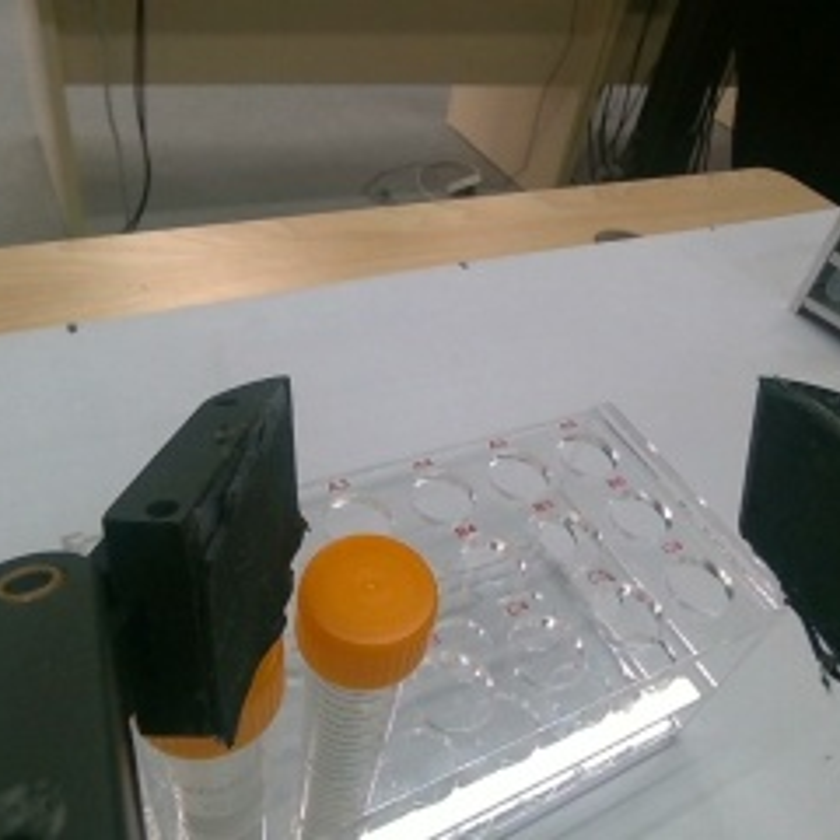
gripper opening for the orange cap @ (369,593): 0.019 m
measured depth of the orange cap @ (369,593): 0.111 m
